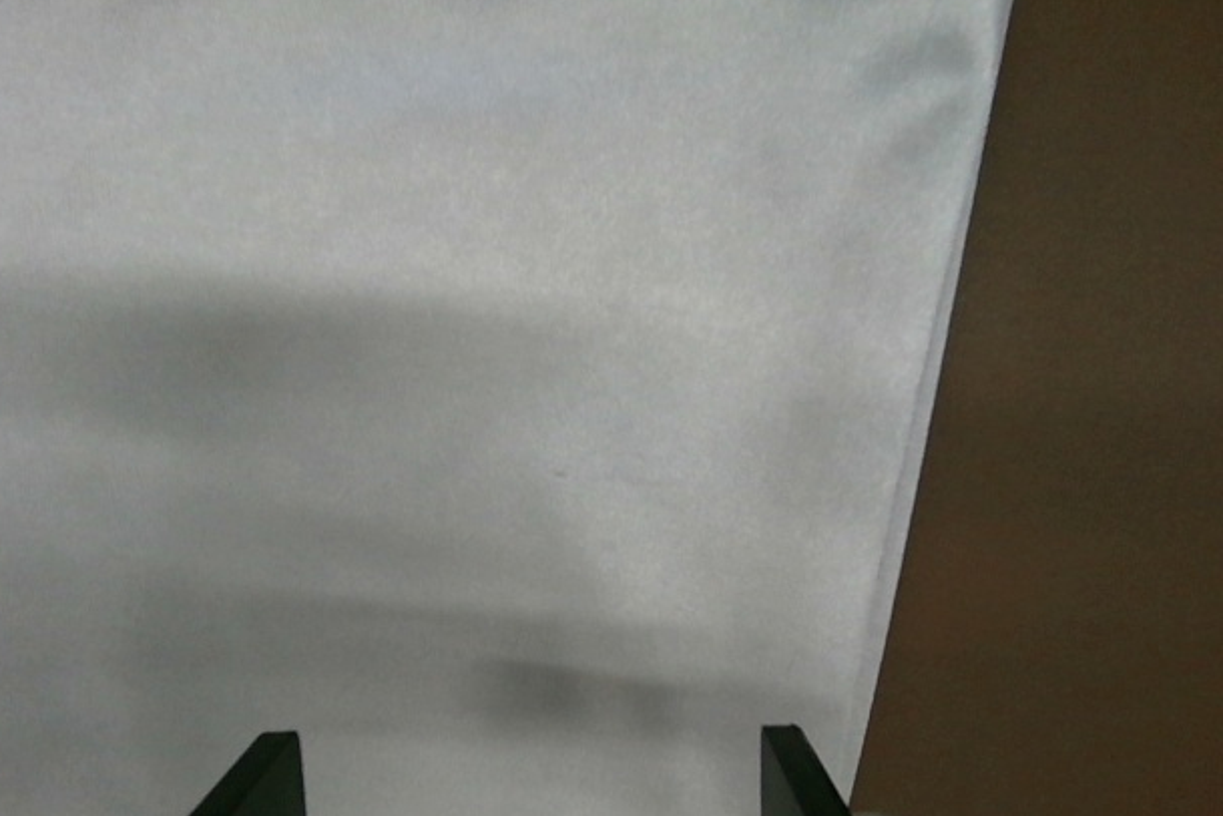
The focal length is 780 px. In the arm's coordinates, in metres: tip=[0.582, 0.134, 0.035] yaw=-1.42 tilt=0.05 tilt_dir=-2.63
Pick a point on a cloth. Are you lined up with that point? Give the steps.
Cloth: at (440, 344)
Going straight down, the gripper lands at: (538, 672)
Offset right in the picture ~ -0.021 m
Offset up in the picture ~ 0.081 m
Picture right, in the arm's axes = (cos(yaw), sin(yaw)) = (cos(-1.42), sin(-1.42)) = (0.150, -0.989)
Picture up, in the arm's axes = (-sin(yaw), cos(yaw)) = (0.989, 0.150)
Move = offset right * picture right + offset up * picture up = -0.021 * (0.150, -0.989) + 0.081 * (0.989, 0.150) = (0.077, 0.033) m
New position = tip + move = (0.582, 0.134) + (0.077, 0.033) = (0.659, 0.167) m
Length of the move = sqrt(0.077**2 + 0.033**2) = 0.084 m
Lined up (within 0.02 m)? 0.084 >= 0.02, so no
